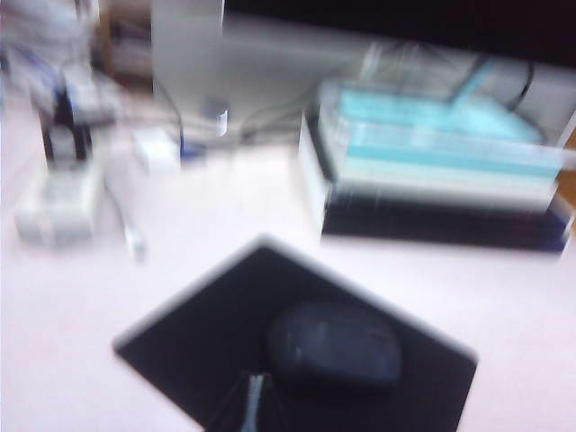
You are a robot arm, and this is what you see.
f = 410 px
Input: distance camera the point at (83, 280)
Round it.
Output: Roughly 13in from the viewpoint.
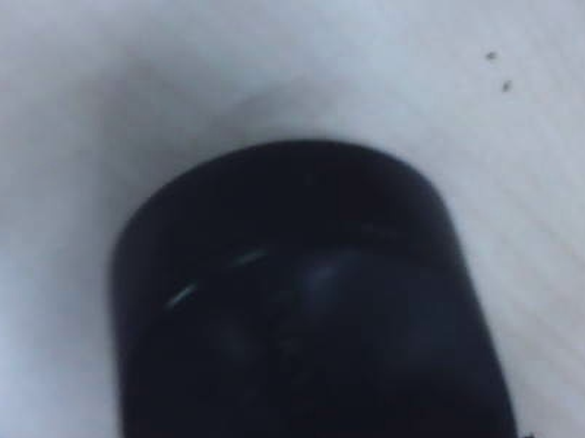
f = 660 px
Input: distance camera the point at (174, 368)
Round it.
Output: Roughly 4in from the viewpoint.
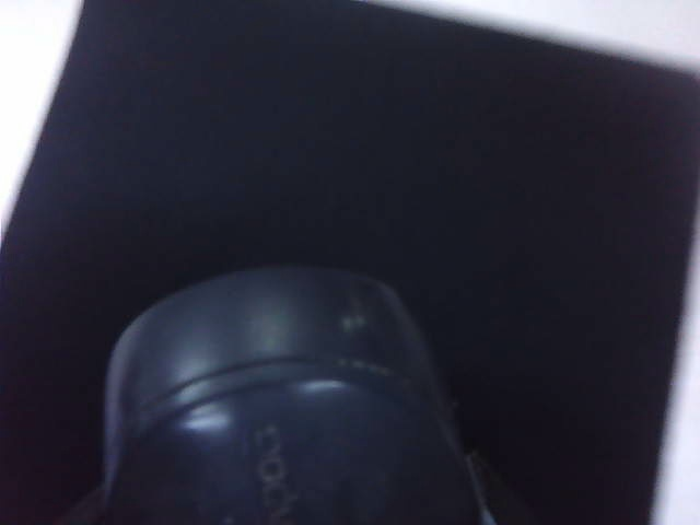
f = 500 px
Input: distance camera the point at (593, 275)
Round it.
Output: Roughly 5in from the viewpoint.
